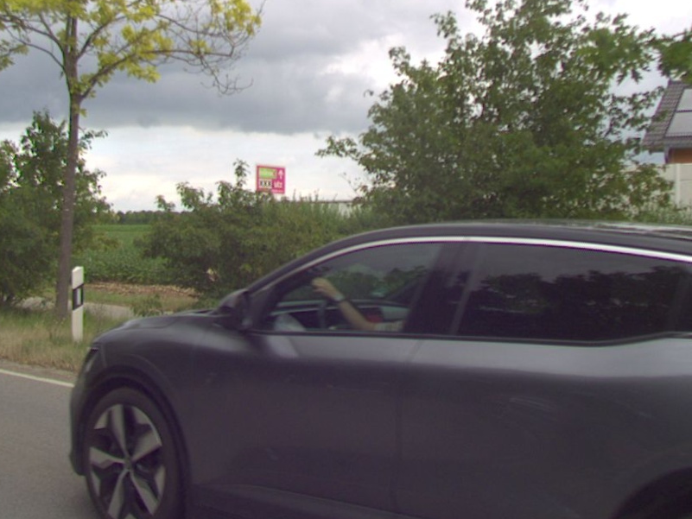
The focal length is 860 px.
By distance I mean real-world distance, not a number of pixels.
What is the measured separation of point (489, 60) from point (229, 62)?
5182 mm

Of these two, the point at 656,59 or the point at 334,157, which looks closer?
the point at 656,59

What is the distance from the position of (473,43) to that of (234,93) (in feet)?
14.0

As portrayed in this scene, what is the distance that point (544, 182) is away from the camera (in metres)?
7.59

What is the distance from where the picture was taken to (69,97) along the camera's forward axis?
11674 mm

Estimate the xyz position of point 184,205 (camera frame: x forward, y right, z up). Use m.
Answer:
(10.22, -1.94, 0.64)

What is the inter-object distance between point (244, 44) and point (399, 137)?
337cm

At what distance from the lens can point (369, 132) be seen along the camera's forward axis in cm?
855

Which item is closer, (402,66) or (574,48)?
(574,48)

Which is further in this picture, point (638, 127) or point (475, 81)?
point (638, 127)

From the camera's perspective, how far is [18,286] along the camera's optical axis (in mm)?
12228

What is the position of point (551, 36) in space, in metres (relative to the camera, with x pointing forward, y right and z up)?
(8.19, 1.93, 2.05)

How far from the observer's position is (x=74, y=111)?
11.7m

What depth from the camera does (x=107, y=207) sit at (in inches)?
506

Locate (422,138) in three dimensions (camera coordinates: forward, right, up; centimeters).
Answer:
(855, 74, 117)

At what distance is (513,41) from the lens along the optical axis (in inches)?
312

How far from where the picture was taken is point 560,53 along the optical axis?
8.27 meters

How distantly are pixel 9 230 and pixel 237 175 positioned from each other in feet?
13.8

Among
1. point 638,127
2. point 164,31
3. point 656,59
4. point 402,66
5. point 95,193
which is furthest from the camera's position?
point 95,193

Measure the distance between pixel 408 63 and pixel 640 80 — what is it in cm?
334

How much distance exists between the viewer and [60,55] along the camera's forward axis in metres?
11.7

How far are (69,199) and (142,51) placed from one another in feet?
12.1

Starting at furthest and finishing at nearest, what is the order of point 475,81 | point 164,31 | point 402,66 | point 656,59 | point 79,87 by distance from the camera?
point 164,31 → point 79,87 → point 402,66 → point 475,81 → point 656,59
